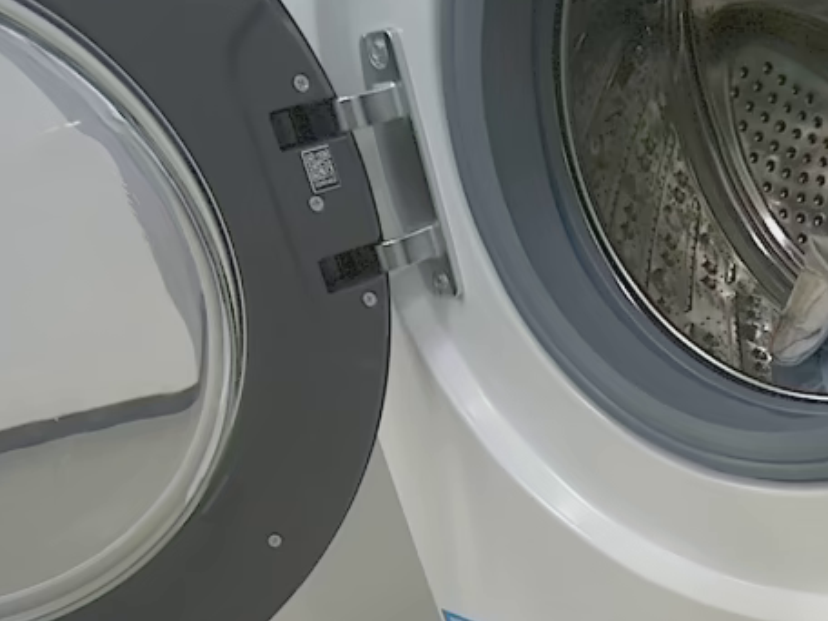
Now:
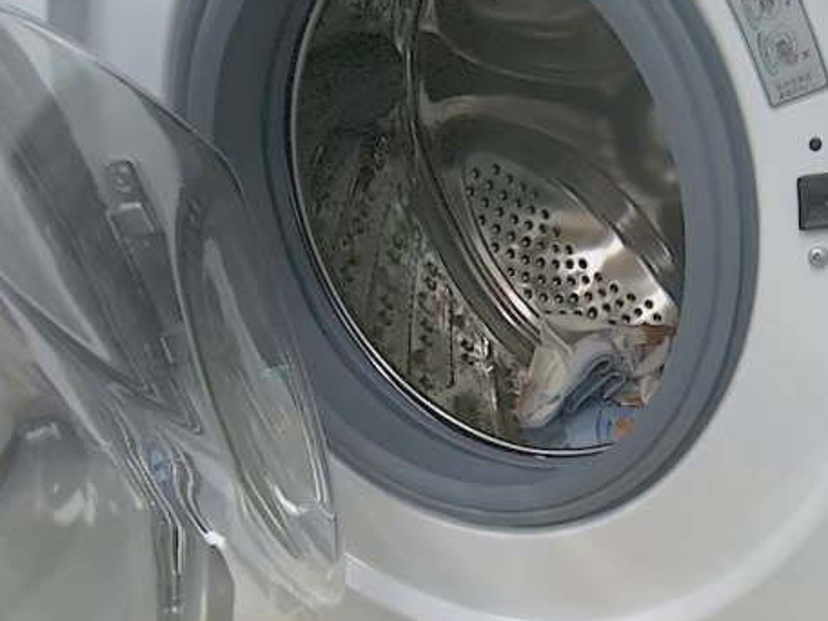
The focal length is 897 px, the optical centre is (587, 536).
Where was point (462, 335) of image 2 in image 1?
[705, 255]
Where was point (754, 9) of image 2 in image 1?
out of view
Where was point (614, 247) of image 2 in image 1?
out of view
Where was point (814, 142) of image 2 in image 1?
out of view
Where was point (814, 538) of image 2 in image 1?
out of view
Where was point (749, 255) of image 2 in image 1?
out of view
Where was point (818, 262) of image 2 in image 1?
out of view
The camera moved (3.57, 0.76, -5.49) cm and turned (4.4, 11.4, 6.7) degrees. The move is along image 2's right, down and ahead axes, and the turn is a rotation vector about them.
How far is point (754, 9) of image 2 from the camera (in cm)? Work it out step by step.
In image 1: out of view, so can't triangulate
Estimated depth ≈ 32.7 cm
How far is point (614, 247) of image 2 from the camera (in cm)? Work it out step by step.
In image 1: out of view, so can't triangulate
Estimated depth ≈ 73.8 cm
